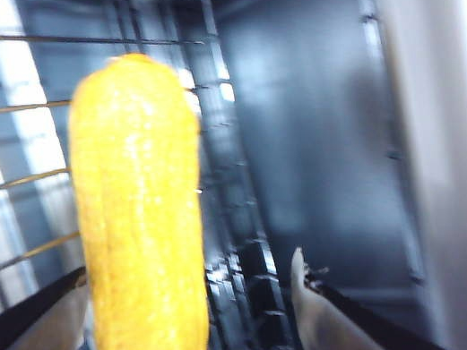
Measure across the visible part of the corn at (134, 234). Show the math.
Actual size ≈ 4.1 cm
Endpoints: (82, 238), (202, 231)
Size in the image = √((202 − 82)² + (238 − 231)²) = 120 px
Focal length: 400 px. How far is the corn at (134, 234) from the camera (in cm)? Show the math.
Depth = focal length × actual size / size in the image = 400 × 4.1 / 120 = 13.7 cm
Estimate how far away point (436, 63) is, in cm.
16.9
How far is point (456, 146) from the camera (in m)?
0.176
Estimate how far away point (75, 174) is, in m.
0.129
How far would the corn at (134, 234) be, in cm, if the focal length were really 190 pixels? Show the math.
Depth = focal length × actual size / size in the image = 190 × 4.1 / 120 = 6.5 cm
